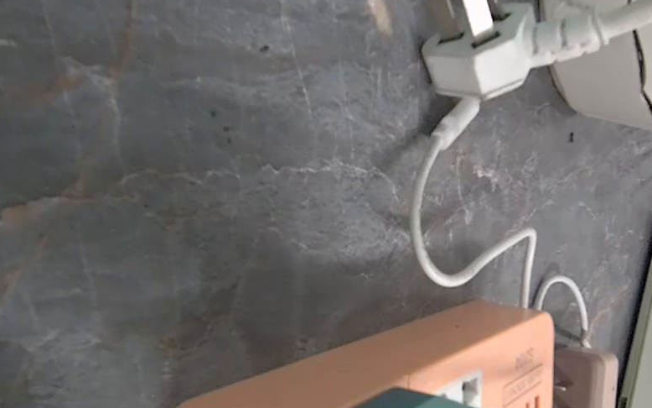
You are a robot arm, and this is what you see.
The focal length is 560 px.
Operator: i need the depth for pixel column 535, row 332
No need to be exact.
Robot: 21 centimetres.
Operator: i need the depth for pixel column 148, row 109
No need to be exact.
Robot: 12 centimetres.
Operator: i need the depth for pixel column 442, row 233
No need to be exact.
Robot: 21 centimetres.
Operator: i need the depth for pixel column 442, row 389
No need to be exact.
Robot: 16 centimetres.
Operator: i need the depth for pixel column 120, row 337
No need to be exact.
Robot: 12 centimetres.
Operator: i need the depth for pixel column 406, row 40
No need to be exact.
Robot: 19 centimetres.
